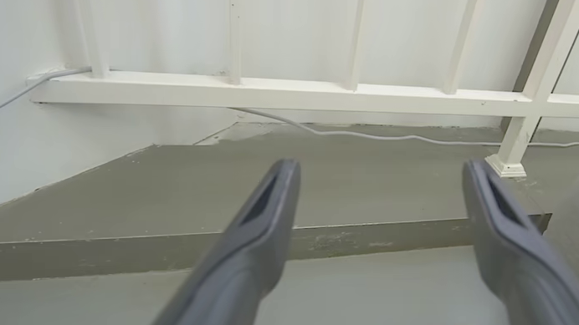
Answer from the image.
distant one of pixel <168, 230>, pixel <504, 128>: Pixel <504, 128>
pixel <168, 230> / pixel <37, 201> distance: 8.2 inches
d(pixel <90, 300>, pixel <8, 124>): 10.7 inches
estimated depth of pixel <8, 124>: 24.9 inches
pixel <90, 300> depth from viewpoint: 25.2 inches
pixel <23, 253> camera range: 25.1 inches
